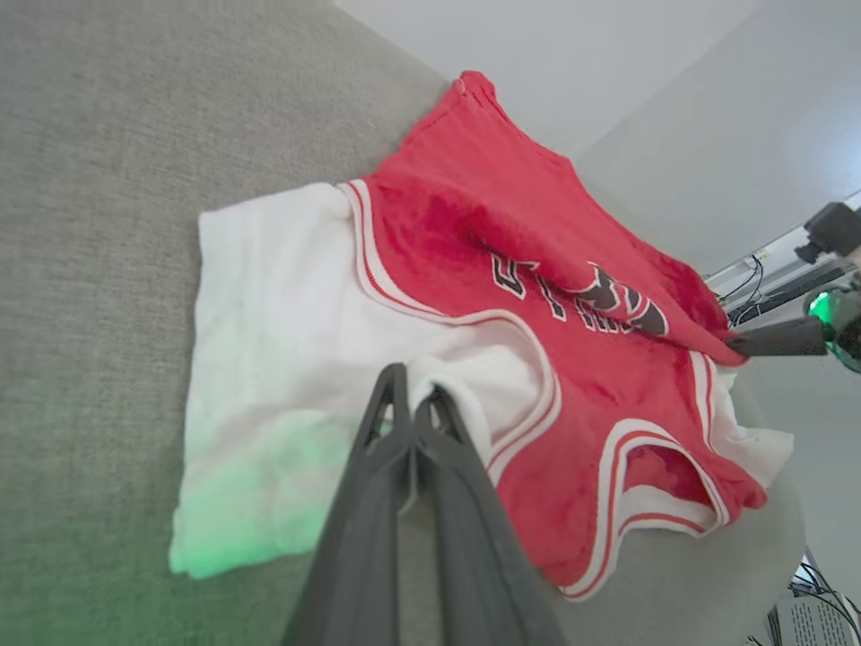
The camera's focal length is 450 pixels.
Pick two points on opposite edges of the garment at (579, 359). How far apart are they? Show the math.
Actual span ~ 27.3 cm
Opposite edges: (429, 114), (685, 530)
Apparent span = sqrt((685 - 429)**2 + (530 - 114)**2) = 488 px
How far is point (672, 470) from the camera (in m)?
0.247
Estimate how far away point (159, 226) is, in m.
0.131
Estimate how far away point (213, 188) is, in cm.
14.8
